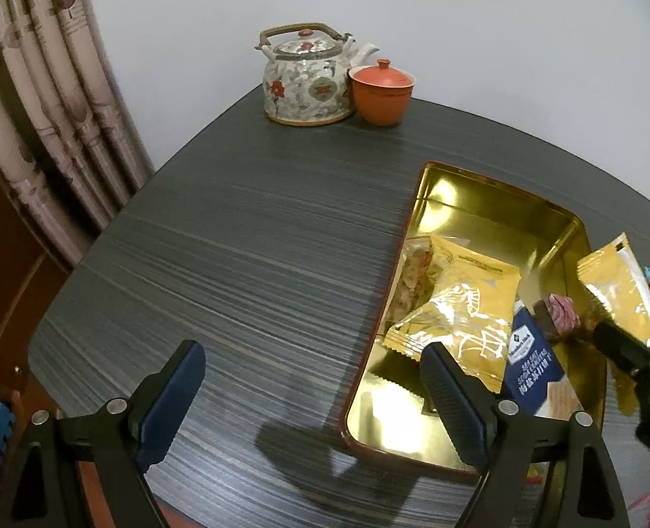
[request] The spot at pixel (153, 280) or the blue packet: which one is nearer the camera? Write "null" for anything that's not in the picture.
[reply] It looks like the blue packet is nearer.
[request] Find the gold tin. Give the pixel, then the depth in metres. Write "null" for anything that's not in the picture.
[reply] (482, 203), 0.258 m
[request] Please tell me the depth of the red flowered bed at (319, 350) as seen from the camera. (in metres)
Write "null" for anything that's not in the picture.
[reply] null
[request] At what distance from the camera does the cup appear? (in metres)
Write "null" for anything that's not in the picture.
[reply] Somewhere near 0.319 m.
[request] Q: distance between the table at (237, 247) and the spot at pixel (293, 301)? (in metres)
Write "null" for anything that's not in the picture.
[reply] It comes to 0.074 m.
